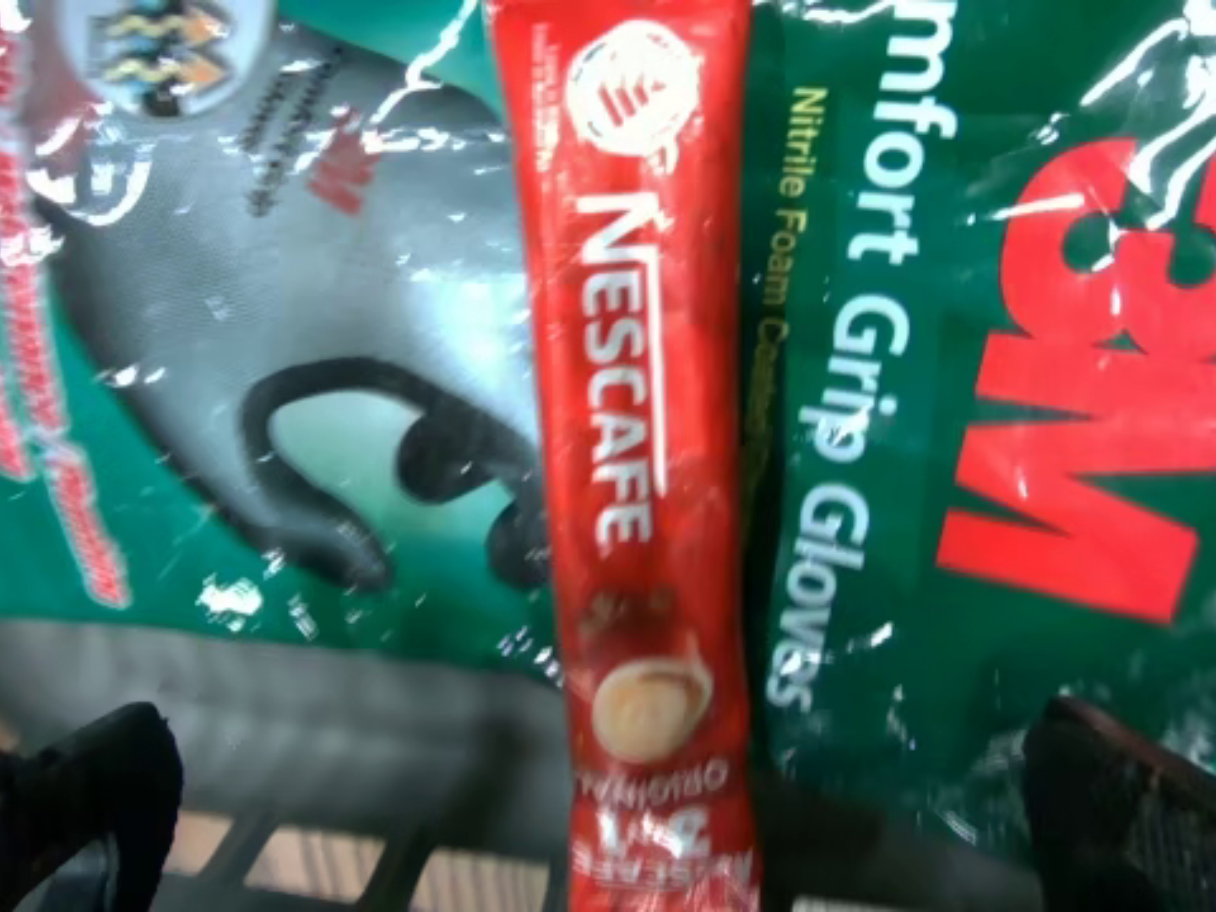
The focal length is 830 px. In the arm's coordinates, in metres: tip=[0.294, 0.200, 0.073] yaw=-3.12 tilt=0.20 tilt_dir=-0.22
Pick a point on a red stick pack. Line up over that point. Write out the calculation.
Red stick pack: at (621, 67)
Going straight down, the gripper lands at: (648, 582)
Gap right in the picture ≈ -0.003 m
Gap up in the picture ≈ 0.073 m
Picture right, in the arm's axes = (cos(yaw), sin(yaw)) = (cos(-3.12), sin(-3.12)) = (-1.000, -0.022)
Picture up, in the arm's axes = (-sin(yaw), cos(yaw)) = (0.022, -1.000)
Move = gap right × picture right + gap up × picture up = -0.003 × (-1.000, -0.022) + 0.073 × (0.022, -1.000) = (0.005, -0.073) m
New position = tip + move = (0.294, 0.200) + (0.005, -0.073) = (0.299, 0.127) m
Distance to move = √(0.005² + (-0.073)²) = 0.073 m
Already lined up (within 0.02 m)? 0.073 ≥ 0.02, so no
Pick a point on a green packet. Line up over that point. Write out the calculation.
Green packet: at (1077, 191)
Going straight down, the gripper lands at: (648, 582)
Gap right in the picture ≈ 0.051 m
Gap up in the picture ≈ 0.060 m
Picture right, in the arm's axes = (cos(yaw), sin(yaw)) = (cos(-3.12), sin(-3.12)) = (-1.000, -0.022)
Picture up, in the arm's axes = (-sin(yaw), cos(yaw)) = (0.022, -1.000)
Move = gap right × picture right + gap up × picture up = 0.051 × (-1.000, -0.022) + 0.060 × (0.022, -1.000) = (-0.050, -0.061) m
New position = tip + move = (0.294, 0.200) + (-0.050, -0.061) = (0.244, 0.139) m
Distance to move = √((-0.050)² + (-0.061)²) = 0.079 m
Already lined up (within 0.02 m)? 0.079 ≥ 0.02, so no
